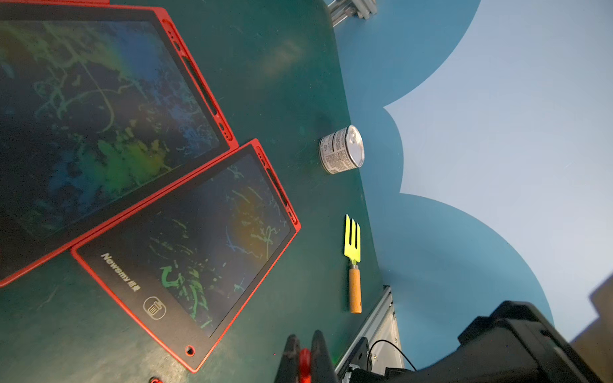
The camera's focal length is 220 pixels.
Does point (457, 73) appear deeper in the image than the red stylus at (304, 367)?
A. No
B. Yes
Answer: B. Yes
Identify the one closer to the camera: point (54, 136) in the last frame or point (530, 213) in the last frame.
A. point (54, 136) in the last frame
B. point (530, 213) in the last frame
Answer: A. point (54, 136) in the last frame
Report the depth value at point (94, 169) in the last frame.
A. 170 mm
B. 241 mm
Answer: A. 170 mm
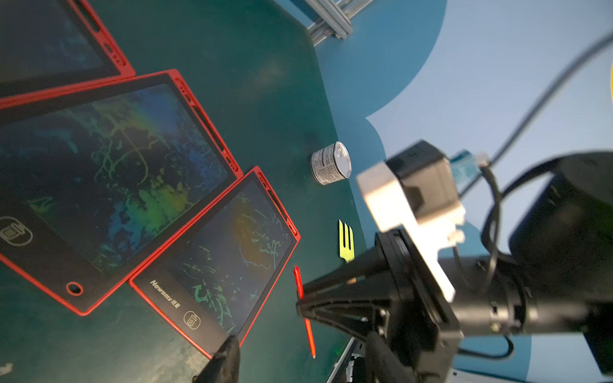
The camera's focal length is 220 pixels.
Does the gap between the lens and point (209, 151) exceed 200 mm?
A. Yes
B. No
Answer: A. Yes
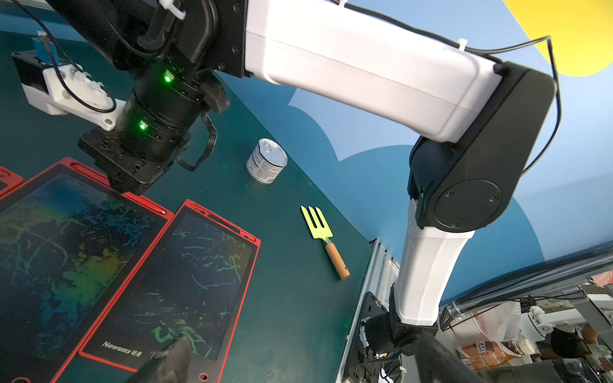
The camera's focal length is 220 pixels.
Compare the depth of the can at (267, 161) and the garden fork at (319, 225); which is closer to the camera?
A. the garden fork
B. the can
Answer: B. the can
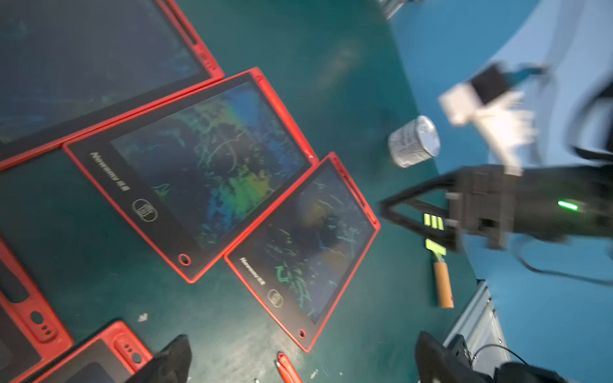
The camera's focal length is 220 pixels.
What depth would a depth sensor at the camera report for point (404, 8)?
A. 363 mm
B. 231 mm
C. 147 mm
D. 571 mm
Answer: D. 571 mm
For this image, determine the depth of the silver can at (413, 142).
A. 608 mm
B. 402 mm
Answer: B. 402 mm
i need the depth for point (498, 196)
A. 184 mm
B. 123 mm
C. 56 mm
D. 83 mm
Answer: A. 184 mm
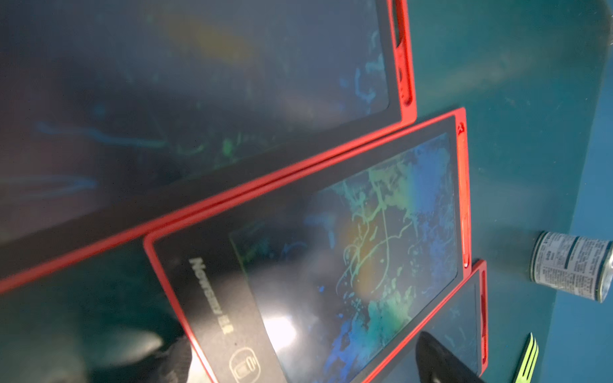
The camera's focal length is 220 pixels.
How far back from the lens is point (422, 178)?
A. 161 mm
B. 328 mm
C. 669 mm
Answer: A. 161 mm
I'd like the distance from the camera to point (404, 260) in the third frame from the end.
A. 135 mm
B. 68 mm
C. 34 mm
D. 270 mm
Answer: D. 270 mm
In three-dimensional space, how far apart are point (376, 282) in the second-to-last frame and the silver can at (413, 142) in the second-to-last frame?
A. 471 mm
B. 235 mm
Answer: B. 235 mm
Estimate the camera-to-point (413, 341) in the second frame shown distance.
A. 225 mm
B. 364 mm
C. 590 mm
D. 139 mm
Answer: D. 139 mm
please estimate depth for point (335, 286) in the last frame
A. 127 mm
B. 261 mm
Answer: A. 127 mm
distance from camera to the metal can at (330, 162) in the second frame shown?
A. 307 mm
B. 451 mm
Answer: B. 451 mm
